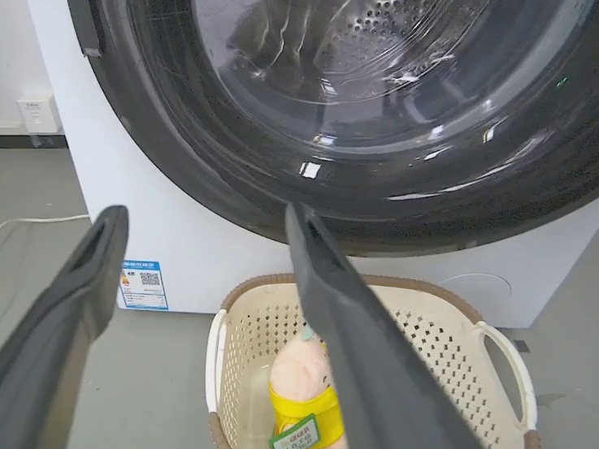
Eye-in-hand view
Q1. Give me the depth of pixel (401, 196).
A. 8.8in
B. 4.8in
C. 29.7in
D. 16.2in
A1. D.

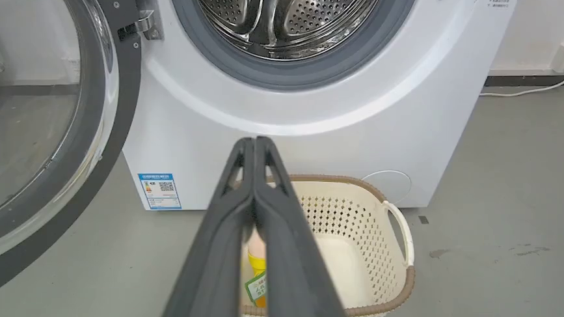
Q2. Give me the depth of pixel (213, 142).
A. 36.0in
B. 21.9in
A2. B.

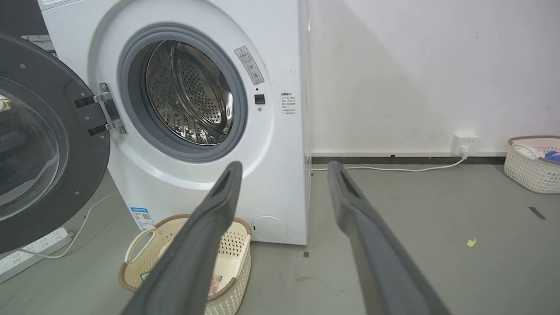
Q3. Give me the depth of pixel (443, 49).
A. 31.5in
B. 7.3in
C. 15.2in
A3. A.

